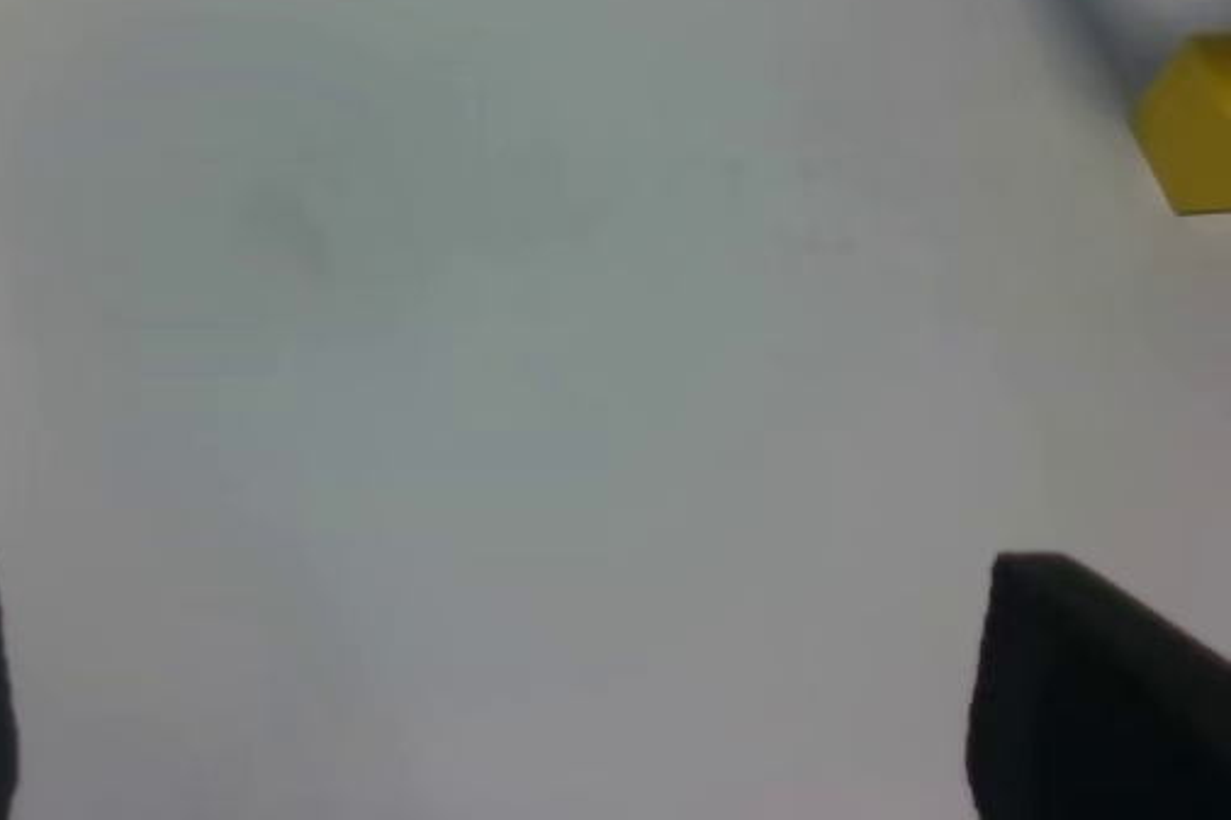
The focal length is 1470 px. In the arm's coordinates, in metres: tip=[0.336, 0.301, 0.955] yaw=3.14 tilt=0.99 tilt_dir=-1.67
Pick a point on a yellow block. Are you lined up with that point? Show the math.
Yellow block: pixel (1185, 113)
Spot straight below the gripper: below the picture
Error right in the picture ≈ 0.237 m
Error up in the picture ≈ 0.225 m
Picture right, in the arm's axes = (cos(yaw), sin(yaw)) = (cos(3.14), sin(3.14)) = (-1.000, 0.002)
Picture up, in the arm's axes = (-sin(yaw), cos(yaw)) = (-0.002, -1.000)
Move = error right × picture right + error up × picture up = 0.237 × (-1.000, 0.002) + 0.225 × (-0.002, -1.000) = (-0.237, -0.225) m
Goal = tip + move = (0.336, 0.301) + (-0.237, -0.225) = (0.099, 0.076) m
Distance to move = √((-0.237)² + (-0.225)²) = 0.327 m
Lined up (within 0.02 m)? 0.327 ≥ 0.02, so no
